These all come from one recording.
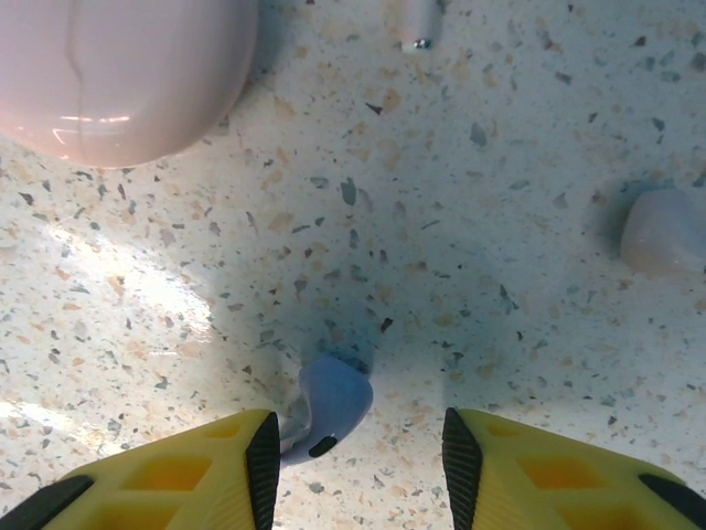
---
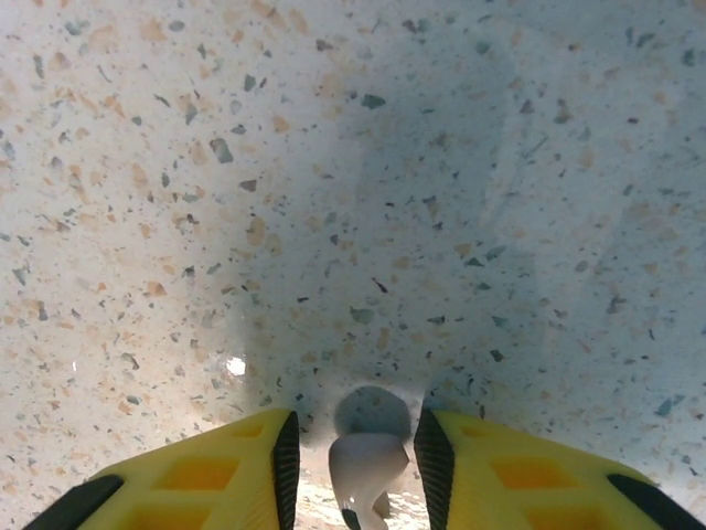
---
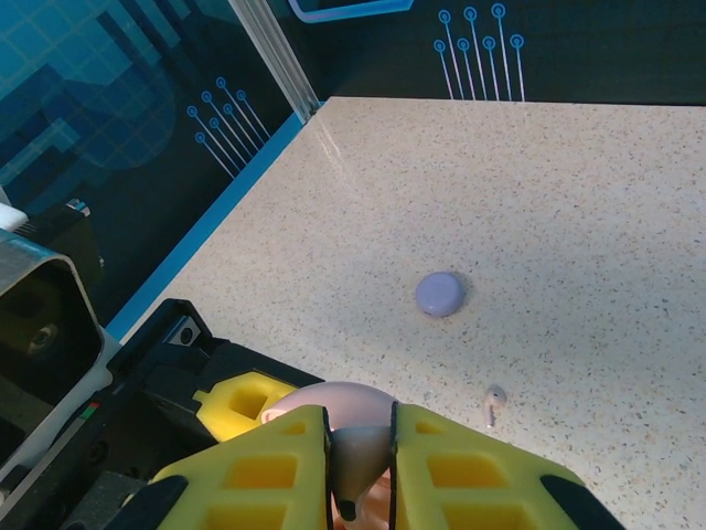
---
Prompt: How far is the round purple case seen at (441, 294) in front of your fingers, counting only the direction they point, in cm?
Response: 31.3 centimeters.

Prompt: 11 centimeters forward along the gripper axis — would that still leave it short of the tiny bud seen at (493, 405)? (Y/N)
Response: Y.

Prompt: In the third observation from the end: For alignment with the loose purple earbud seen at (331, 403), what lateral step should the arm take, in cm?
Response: 0.6 centimeters to the left.

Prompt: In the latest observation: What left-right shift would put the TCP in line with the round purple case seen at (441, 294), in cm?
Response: 8.5 centimeters to the right.

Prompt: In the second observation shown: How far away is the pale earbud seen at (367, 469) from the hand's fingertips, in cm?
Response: 0.9 centimeters.

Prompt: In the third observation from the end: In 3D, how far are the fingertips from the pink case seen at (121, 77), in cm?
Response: 7.7 centimeters.

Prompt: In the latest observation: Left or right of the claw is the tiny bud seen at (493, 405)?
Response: Right.

